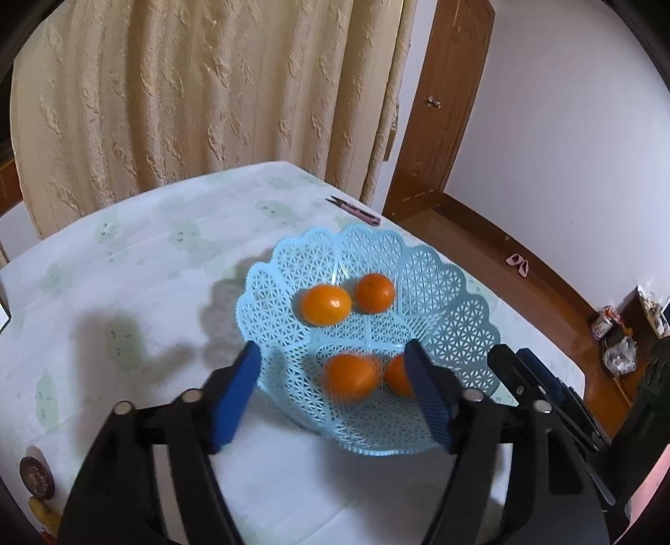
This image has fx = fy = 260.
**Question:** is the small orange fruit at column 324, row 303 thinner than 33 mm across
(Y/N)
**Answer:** N.

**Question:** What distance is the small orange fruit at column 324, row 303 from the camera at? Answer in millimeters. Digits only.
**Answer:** 214

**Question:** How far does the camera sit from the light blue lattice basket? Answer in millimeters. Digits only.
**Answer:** 247

